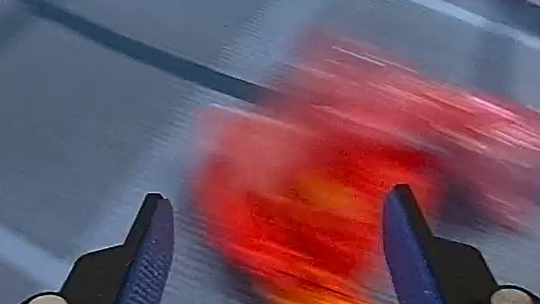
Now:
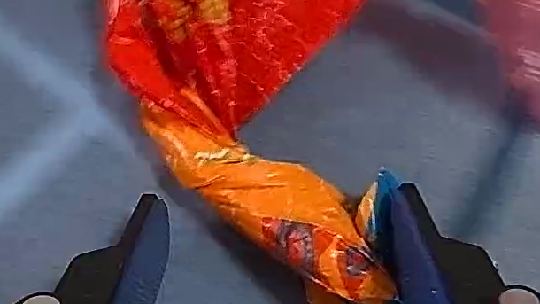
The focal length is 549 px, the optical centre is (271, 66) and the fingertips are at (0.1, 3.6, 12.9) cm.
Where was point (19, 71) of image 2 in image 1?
[3, 257]
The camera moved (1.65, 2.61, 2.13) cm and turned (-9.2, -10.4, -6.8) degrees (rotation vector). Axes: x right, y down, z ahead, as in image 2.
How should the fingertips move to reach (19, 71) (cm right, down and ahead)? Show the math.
In image 1: (3, 257)
Lens distortion: too large to triangulate
Depth by eye: about 15.7 cm
Right of the camera: about -7.8 cm
Down from the camera: about 0.2 cm
From the fingertips = (right, down, depth) - fingertips = (-7.8, 0.2, 15.7) - (0.1, 3.6, 12.9) = (-7.9, -3.4, 2.8) cm
Between the fingers? no
